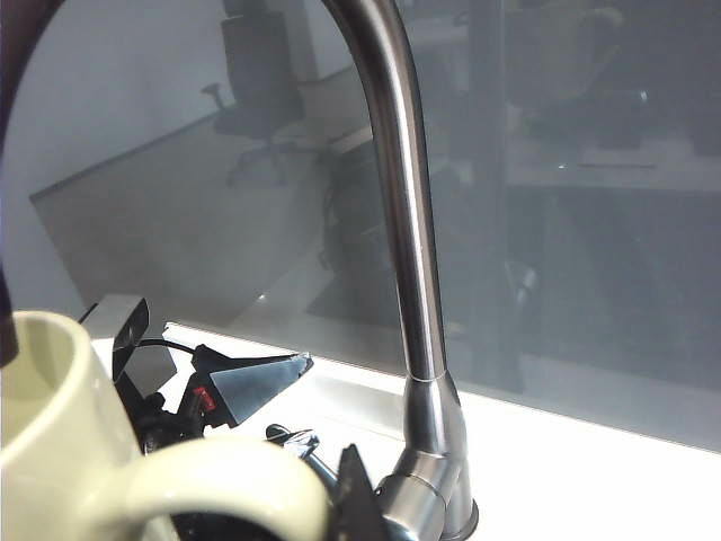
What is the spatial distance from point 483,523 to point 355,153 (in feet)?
0.92

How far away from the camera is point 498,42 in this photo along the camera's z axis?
27.0cm

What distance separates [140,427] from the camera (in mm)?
338

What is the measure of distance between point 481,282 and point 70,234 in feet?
1.45

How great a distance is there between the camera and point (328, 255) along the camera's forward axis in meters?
0.40

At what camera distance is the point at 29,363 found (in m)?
0.11

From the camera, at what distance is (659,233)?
282 mm

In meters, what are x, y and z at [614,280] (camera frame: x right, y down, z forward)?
(0.147, 0.007, 0.307)

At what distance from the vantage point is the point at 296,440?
296 millimetres

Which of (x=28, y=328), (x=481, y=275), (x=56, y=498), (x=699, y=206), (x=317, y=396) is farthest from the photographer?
(x=317, y=396)

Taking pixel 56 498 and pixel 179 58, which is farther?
pixel 179 58

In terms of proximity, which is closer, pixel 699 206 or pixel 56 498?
pixel 56 498

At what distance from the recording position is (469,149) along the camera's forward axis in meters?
0.31

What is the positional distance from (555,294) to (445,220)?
0.09 metres

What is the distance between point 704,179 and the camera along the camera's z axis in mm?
259

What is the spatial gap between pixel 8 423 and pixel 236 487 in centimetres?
6.4

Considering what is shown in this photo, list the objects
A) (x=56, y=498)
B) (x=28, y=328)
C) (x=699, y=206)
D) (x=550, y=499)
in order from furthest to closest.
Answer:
(x=550, y=499), (x=699, y=206), (x=28, y=328), (x=56, y=498)

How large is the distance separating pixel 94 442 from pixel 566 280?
0.953 ft

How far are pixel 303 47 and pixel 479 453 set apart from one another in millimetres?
328

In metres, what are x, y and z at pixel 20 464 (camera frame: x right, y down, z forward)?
(-0.050, 0.028, 0.074)

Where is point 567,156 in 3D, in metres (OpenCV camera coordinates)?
(0.110, -0.062, 0.283)

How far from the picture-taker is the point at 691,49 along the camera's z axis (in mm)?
235

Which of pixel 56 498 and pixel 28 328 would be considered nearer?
pixel 56 498
